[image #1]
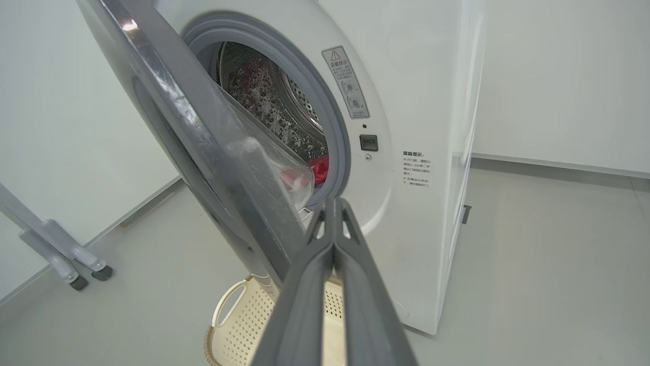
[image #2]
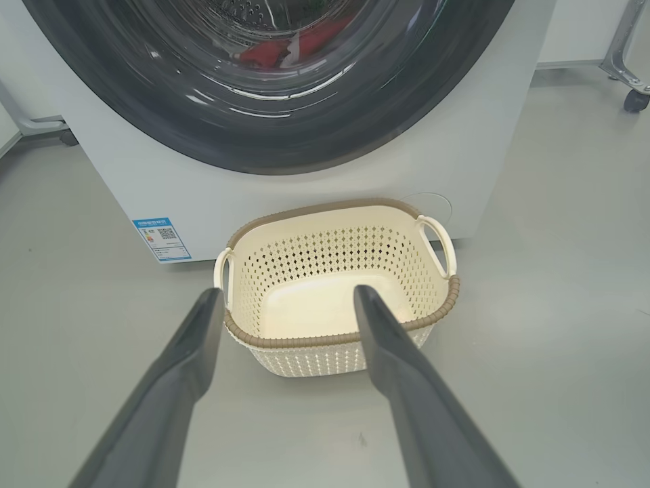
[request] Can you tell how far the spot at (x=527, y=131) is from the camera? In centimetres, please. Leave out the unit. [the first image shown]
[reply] 71.5
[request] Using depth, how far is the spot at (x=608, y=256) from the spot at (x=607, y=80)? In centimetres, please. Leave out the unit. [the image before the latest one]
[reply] 40.1
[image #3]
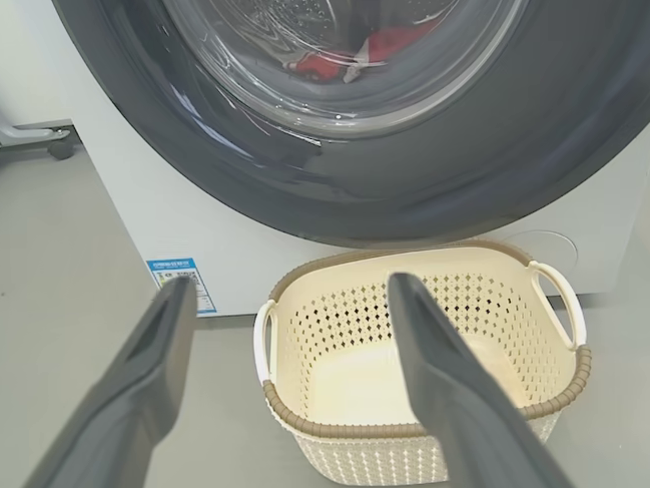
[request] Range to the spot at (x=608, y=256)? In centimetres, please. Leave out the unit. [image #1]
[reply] 56.4
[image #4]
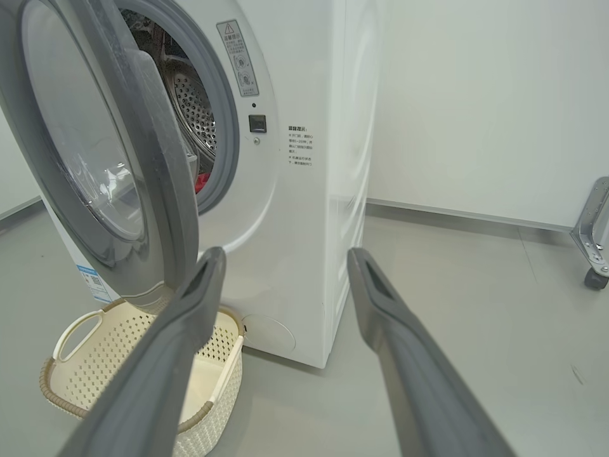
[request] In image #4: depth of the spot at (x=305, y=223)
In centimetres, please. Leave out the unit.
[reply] 42.4
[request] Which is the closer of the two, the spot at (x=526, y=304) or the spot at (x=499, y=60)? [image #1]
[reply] spot at (x=526, y=304)
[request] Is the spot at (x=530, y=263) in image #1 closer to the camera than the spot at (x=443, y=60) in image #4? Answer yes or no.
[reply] Yes.
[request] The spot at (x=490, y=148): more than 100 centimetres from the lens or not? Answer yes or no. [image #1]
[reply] No.
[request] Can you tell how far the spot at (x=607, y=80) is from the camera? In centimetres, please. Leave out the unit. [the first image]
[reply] 56.0
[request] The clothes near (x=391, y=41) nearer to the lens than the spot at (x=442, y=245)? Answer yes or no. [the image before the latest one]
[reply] Yes.
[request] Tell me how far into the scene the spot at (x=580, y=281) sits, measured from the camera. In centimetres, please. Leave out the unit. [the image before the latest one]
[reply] 60.7
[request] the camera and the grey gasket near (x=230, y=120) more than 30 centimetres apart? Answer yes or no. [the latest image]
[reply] Yes.
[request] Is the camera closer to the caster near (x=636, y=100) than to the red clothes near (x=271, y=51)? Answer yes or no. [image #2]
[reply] No.
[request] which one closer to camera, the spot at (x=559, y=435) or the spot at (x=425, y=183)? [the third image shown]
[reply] spot at (x=425, y=183)
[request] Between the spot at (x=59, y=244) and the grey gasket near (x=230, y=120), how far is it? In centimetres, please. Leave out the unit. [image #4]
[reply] 98.0
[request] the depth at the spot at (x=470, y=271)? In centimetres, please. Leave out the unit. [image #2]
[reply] 58.7
